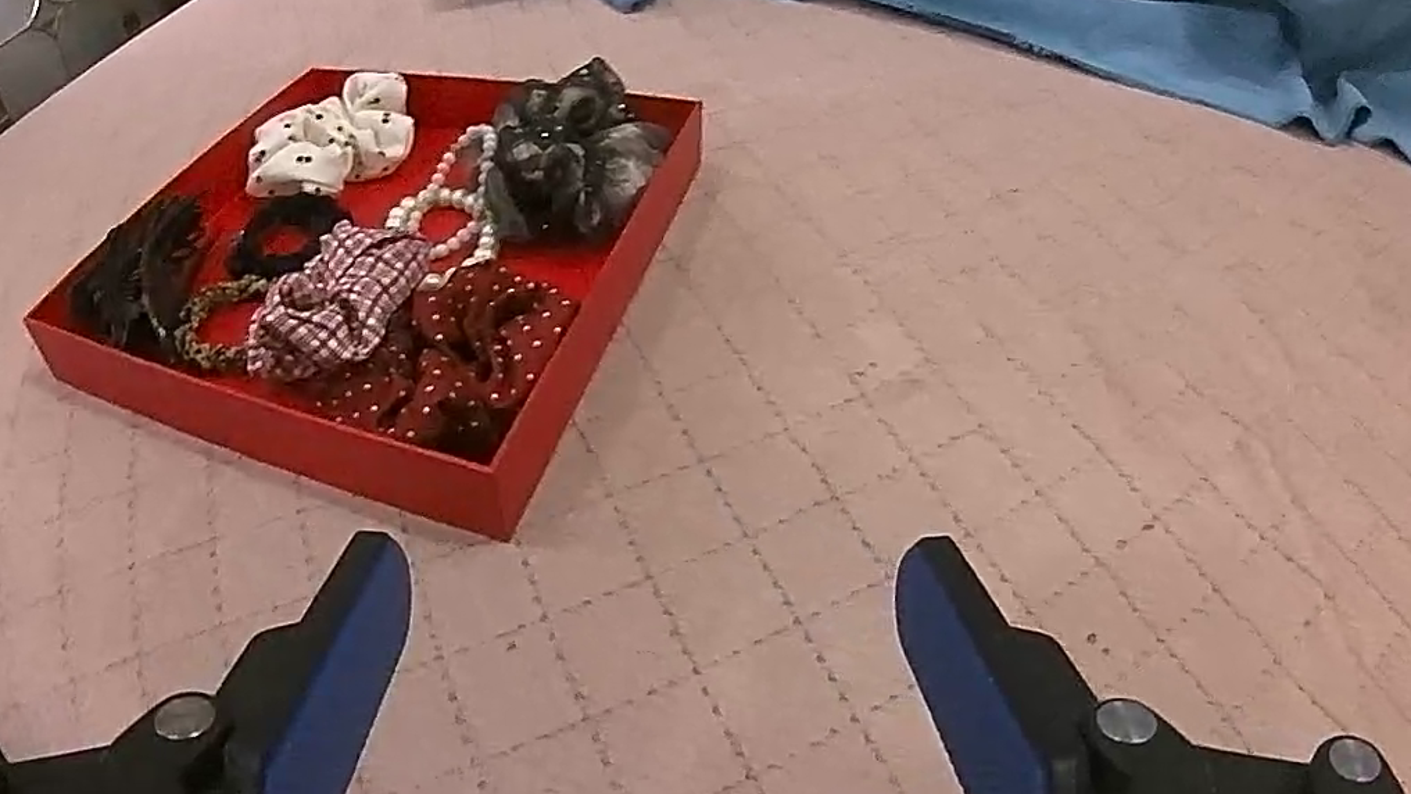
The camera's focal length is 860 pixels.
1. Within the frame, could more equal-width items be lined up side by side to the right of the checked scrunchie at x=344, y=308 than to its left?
yes
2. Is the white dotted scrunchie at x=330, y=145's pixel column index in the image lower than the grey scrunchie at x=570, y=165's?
yes
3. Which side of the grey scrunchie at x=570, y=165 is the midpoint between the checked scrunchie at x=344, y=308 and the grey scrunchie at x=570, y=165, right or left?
left
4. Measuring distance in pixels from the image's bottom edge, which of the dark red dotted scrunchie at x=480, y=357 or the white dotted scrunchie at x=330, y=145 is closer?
the dark red dotted scrunchie
